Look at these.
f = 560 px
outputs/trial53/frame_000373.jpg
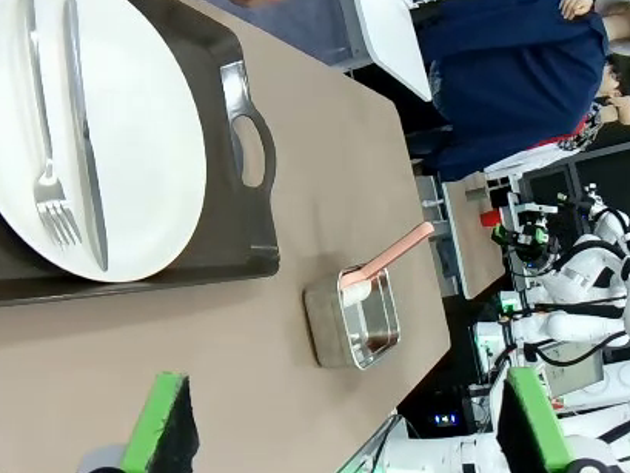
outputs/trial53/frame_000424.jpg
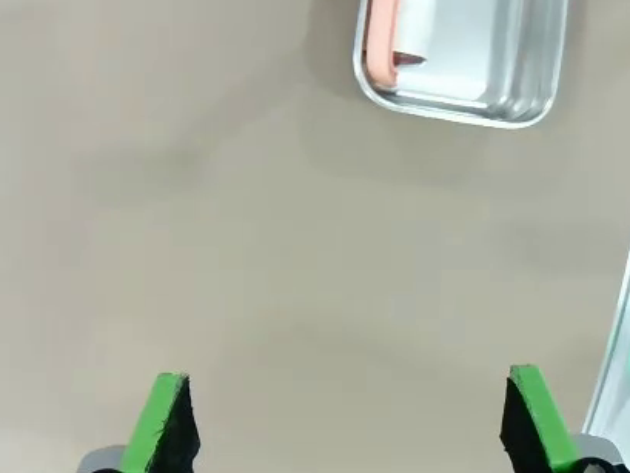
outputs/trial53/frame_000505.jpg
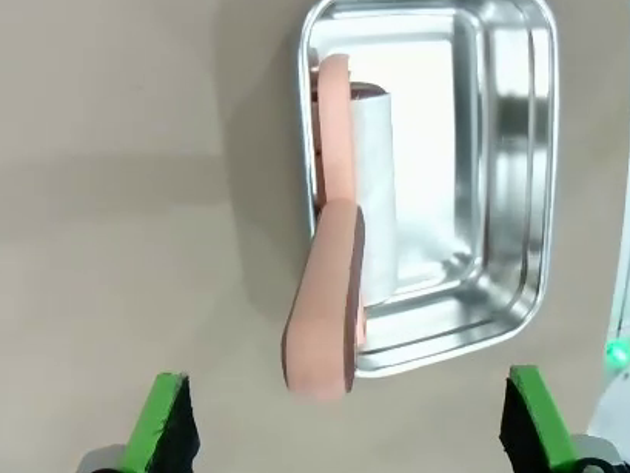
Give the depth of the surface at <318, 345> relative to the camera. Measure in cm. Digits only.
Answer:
13.4
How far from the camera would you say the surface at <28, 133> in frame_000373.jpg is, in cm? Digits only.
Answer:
35.4
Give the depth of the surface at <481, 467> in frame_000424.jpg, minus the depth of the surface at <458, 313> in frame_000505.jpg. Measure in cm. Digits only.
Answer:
12.6
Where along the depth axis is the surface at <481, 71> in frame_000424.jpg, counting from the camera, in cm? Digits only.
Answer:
36.3
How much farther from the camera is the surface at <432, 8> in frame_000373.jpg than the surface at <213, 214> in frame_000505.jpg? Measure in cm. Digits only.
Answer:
161.6
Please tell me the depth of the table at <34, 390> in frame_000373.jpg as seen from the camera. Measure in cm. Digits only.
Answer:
33.4
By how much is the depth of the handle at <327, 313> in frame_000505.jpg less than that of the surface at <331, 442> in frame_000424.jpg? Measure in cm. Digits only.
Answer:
27.7
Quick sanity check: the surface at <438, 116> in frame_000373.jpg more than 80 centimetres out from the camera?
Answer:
yep
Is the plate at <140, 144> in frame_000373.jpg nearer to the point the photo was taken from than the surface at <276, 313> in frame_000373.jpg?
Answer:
yep
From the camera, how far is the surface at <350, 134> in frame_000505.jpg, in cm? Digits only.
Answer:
22.3
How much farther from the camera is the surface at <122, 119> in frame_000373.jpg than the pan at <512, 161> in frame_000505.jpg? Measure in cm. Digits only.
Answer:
16.0
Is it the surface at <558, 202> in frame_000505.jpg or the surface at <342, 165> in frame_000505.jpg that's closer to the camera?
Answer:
surface at <342, 165> in frame_000505.jpg
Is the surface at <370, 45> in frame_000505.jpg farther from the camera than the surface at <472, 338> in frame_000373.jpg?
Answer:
nope
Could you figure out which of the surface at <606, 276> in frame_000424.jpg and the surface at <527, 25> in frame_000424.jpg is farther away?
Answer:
surface at <606, 276> in frame_000424.jpg
